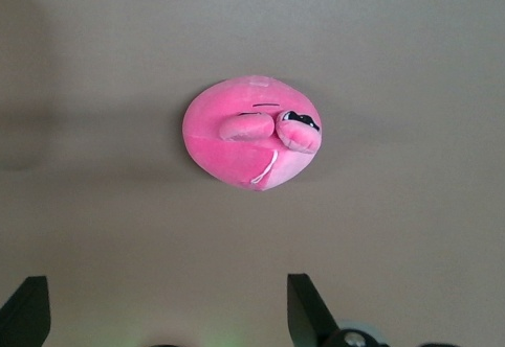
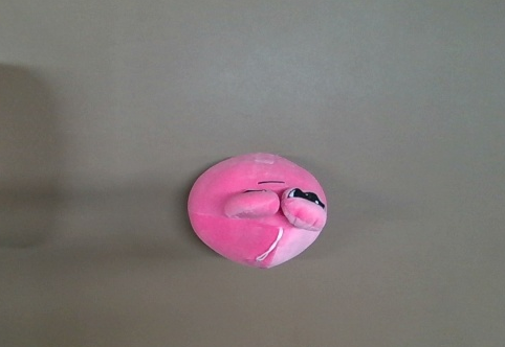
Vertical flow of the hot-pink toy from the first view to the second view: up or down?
Down.
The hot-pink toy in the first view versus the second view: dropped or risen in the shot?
Risen.
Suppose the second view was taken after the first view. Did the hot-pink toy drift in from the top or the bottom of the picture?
The top.
